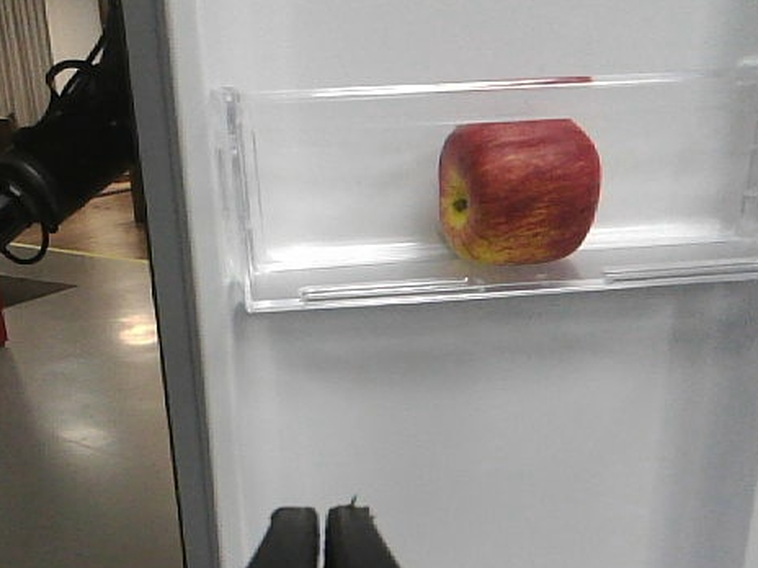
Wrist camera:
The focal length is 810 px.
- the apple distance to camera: 367 mm
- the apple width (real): 73 mm
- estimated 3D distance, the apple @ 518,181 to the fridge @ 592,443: 197 mm
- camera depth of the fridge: 494 mm
